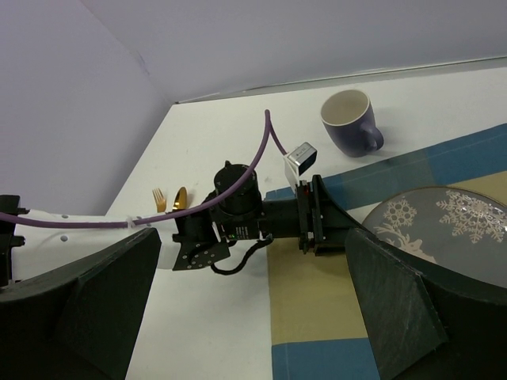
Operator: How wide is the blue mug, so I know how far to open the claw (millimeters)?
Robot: 75 mm, roughly.
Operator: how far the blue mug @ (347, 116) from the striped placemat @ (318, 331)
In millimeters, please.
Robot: Straight line: 335 mm.
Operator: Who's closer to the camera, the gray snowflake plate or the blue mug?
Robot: It looks like the gray snowflake plate is nearer.
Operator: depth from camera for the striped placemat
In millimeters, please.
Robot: Maybe 430 mm.
